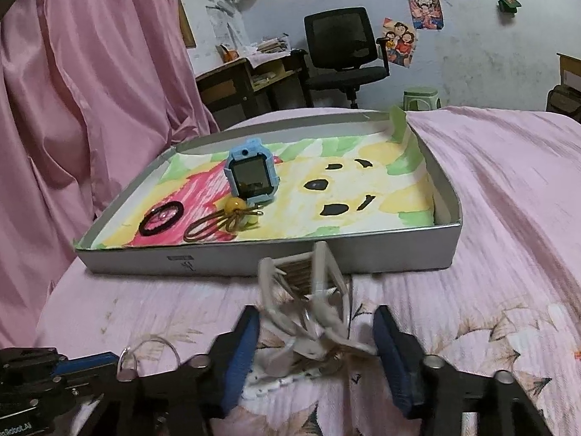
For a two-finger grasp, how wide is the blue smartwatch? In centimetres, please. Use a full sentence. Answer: Edge to edge, the blue smartwatch spans 4.1cm.
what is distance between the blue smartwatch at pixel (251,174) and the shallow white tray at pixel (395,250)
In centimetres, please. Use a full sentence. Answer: The direct distance between the blue smartwatch and the shallow white tray works out to 13.2cm.
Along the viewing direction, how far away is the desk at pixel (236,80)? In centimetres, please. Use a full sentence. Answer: From where the picture was taken, the desk is about 81.0cm away.
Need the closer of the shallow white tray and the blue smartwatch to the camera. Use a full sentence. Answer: In the depth comparison of the shallow white tray and the blue smartwatch, the closer one is the shallow white tray.
